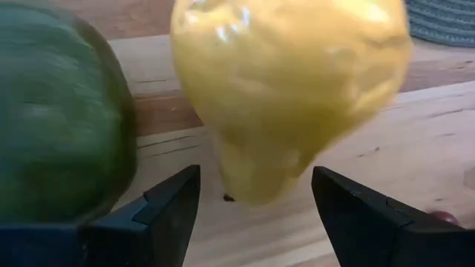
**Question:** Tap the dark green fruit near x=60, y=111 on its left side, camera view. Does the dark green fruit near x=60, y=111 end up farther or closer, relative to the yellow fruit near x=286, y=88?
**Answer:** closer

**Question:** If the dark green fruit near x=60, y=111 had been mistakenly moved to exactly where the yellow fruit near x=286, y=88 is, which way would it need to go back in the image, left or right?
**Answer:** left

